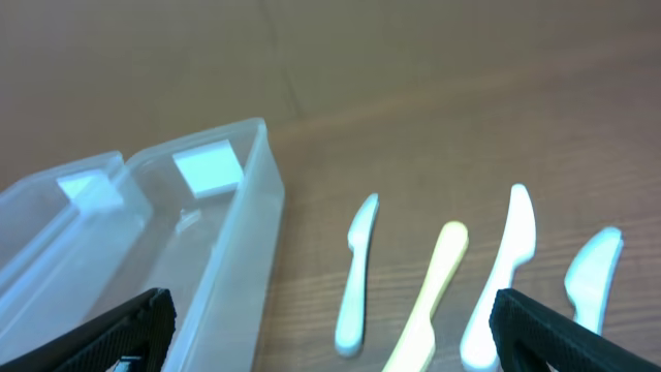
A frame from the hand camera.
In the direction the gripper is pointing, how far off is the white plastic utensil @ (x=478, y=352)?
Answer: 8.3 cm more.
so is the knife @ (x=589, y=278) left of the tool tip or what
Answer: No
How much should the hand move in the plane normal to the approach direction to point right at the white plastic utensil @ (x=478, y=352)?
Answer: It's 10.0 cm right and 12.2 cm down in the gripper's frame.
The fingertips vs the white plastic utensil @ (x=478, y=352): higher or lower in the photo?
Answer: The fingertips are higher in the photo.
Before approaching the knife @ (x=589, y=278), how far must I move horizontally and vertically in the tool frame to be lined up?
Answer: The alignment correction needed for the knife @ (x=589, y=278) in the end effector's frame is 18.7 cm right and 8.8 cm down.
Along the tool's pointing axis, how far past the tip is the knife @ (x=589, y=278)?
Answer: Around 11.8 cm to go.
